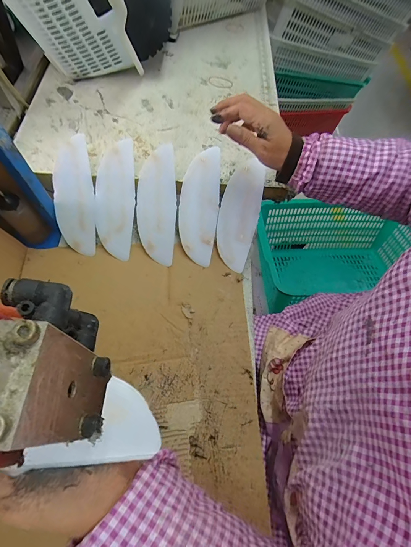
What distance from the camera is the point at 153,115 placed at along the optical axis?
61.9 centimetres

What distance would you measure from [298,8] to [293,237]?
0.99m

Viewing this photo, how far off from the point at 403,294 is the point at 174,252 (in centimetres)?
36.6

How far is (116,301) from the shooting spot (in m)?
0.49

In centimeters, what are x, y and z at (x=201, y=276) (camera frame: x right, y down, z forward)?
(-0.8, 0.5, 51.5)

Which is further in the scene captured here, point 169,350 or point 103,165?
point 103,165

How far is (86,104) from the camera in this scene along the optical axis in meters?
0.62

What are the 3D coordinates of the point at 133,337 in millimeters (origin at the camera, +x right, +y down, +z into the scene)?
(-114, 102, 453)

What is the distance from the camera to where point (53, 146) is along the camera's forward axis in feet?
1.84

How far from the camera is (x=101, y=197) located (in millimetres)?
523

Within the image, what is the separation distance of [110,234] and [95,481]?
392 millimetres

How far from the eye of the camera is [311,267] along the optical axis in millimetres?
1135

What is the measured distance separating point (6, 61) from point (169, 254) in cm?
60.0

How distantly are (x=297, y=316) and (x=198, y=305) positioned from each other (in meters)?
0.21

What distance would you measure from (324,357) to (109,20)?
688 mm

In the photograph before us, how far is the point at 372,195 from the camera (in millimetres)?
397

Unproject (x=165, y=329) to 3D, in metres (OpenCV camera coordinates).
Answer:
(-0.064, 0.091, 0.460)

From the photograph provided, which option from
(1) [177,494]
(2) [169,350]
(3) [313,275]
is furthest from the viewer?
(3) [313,275]

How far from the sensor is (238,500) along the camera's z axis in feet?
1.21

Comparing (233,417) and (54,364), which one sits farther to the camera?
(233,417)

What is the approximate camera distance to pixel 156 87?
0.67 meters

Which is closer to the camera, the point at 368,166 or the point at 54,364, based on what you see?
the point at 54,364

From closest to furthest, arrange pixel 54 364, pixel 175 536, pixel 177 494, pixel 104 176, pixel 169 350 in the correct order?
pixel 54 364 < pixel 175 536 < pixel 177 494 < pixel 169 350 < pixel 104 176
